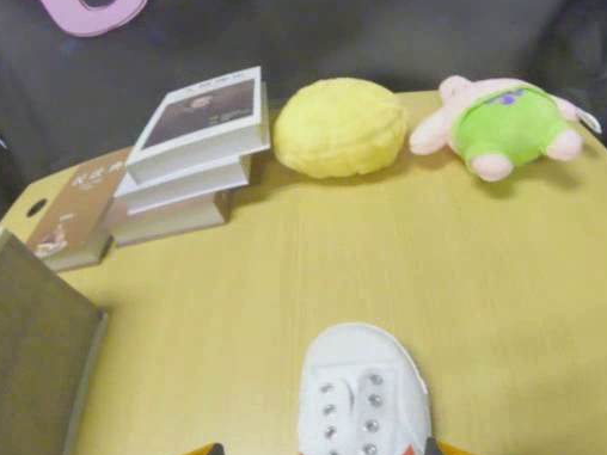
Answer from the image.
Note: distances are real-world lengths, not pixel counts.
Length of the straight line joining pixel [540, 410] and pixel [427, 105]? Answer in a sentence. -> They're about 0.580 m apart.
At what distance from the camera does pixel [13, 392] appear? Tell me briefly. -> Close to 0.246 m.
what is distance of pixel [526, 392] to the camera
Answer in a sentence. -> I'd say 0.245 m.
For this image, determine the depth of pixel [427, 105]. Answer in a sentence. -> That's 0.642 m.
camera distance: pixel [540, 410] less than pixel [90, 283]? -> yes
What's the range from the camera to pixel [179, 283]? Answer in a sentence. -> It's about 0.423 m away.
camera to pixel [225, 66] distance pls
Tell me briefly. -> Depth: 0.768 m.
